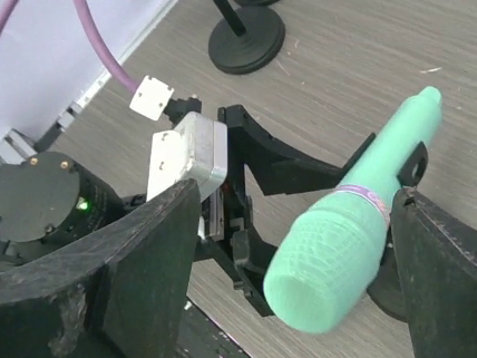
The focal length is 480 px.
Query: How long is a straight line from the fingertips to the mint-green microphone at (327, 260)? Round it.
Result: Around 6 cm.
